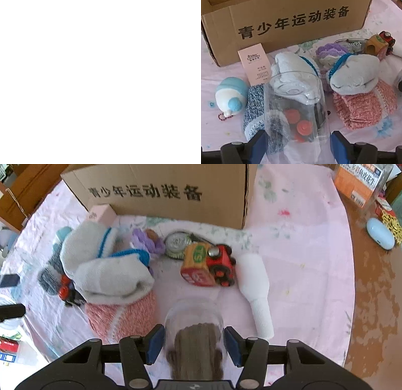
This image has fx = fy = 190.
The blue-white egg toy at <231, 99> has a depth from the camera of 8.9 in.
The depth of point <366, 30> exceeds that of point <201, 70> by 2.8 in.
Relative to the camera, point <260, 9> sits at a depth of 9.8 in.
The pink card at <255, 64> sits 10.7 in from the camera.
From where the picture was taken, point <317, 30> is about 12.8 in away.
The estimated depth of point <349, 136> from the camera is 9.6 in.
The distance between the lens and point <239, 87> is 9.3 in.
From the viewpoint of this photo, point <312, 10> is 11.3 in away.
